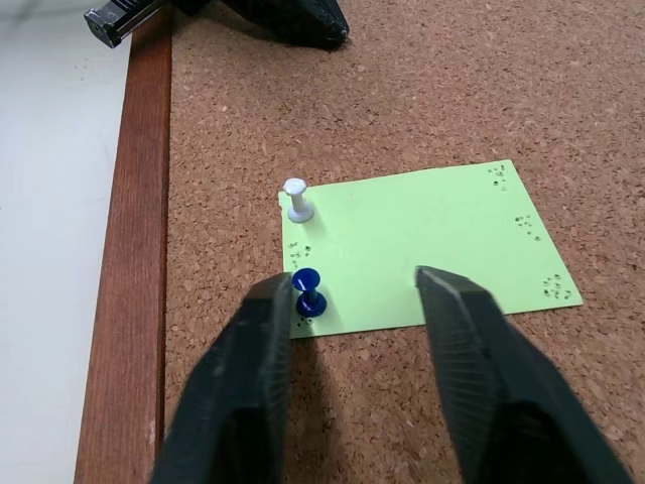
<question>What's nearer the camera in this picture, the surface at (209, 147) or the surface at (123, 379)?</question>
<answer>The surface at (123, 379)</answer>
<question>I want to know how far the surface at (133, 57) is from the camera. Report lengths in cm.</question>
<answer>17.6 centimetres</answer>
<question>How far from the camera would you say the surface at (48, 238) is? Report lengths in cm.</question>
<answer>14.5 centimetres</answer>
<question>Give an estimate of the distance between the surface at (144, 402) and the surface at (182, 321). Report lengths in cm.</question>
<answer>2.2 centimetres</answer>
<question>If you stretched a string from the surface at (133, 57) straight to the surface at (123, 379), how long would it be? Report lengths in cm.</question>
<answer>14.5 centimetres</answer>
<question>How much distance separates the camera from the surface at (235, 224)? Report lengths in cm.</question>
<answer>12.2 centimetres</answer>
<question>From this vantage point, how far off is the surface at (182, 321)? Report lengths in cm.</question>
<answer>10.6 centimetres</answer>
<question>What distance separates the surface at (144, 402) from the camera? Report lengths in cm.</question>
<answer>9.4 centimetres</answer>
